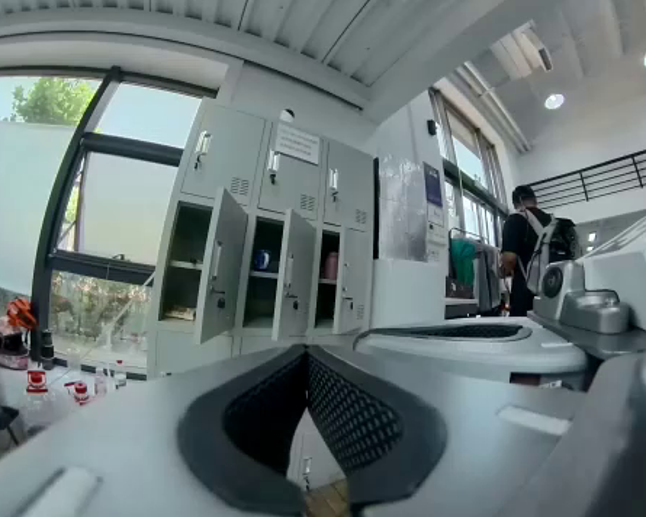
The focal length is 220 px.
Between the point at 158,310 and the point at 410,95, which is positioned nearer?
the point at 158,310

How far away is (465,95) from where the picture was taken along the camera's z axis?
346.1 cm

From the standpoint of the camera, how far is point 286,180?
2.908 ft

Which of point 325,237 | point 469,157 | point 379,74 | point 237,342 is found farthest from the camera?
point 469,157

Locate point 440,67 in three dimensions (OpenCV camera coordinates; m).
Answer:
(0.895, -1.371, 1.172)

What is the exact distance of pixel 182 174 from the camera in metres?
0.68

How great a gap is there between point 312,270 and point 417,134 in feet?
7.55

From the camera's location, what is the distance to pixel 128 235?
3.901 feet

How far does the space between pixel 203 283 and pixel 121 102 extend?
193.0 centimetres

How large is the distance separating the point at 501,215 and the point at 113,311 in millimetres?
6456

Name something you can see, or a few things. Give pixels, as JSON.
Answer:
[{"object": "backpack", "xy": [558, 238]}]

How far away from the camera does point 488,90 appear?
3.32 meters

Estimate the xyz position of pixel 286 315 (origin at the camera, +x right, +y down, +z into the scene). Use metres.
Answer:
(-0.115, 0.186, 0.691)

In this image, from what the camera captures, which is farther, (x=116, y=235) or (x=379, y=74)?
(x=379, y=74)

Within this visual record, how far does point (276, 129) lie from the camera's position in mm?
872

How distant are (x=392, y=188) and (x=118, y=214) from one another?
185.5 cm

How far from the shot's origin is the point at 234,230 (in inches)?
26.54

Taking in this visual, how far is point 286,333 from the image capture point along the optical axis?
0.70 metres
